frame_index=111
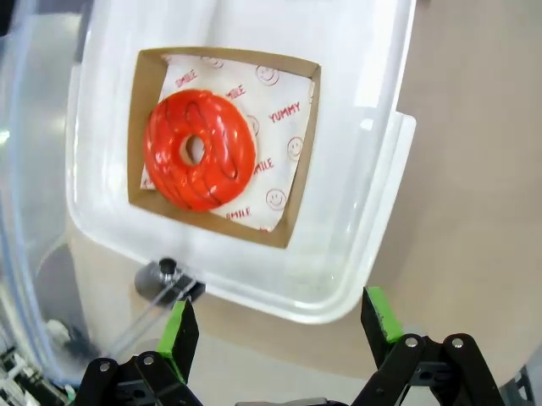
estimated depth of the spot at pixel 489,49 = 0.169 m
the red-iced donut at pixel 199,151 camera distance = 0.224 m
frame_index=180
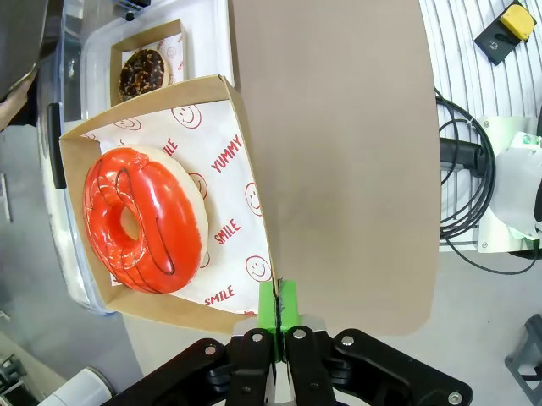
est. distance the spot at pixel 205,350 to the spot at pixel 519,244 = 0.579 m
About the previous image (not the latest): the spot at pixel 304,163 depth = 0.225 m
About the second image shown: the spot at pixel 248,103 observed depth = 0.395 m
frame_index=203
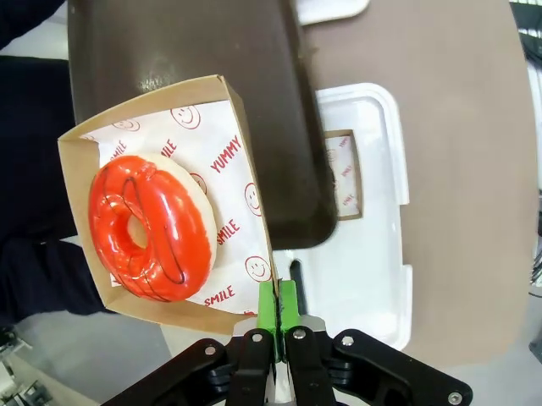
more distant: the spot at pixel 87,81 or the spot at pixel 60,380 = the spot at pixel 60,380
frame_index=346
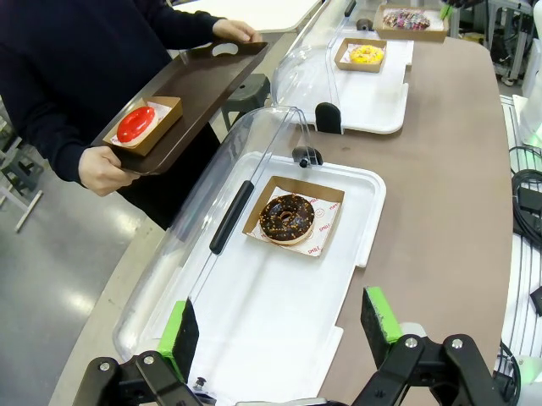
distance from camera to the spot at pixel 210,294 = 0.497 m
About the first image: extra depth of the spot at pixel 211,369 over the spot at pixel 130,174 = 0.093 m
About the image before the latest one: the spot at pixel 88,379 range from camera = 2.528 m
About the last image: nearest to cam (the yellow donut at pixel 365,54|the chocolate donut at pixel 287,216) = the chocolate donut
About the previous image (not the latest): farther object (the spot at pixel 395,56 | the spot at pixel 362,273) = the spot at pixel 362,273
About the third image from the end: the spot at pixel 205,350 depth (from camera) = 0.096 m
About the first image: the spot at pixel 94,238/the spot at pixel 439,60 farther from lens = the spot at pixel 94,238
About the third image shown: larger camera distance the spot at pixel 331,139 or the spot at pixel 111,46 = the spot at pixel 331,139
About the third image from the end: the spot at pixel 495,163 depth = 0.403 m
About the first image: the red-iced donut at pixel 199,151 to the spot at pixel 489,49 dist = 0.242 m
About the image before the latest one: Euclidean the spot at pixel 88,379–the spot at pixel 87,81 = 3.462 m
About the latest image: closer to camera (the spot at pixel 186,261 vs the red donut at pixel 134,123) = the spot at pixel 186,261
